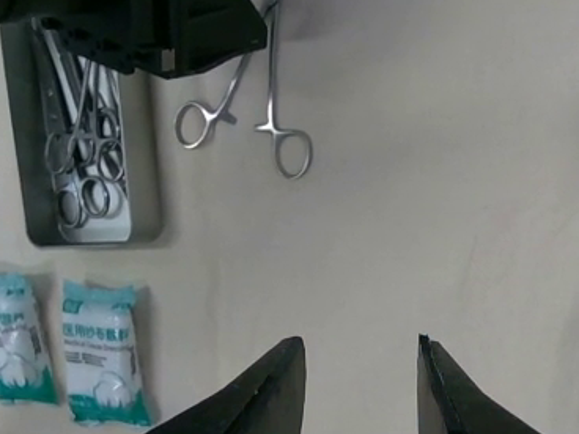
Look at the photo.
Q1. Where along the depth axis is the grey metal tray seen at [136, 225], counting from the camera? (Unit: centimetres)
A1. 38.2 centimetres

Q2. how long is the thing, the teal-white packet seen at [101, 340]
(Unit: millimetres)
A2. 90 millimetres

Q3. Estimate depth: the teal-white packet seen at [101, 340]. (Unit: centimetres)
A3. 40.4 centimetres

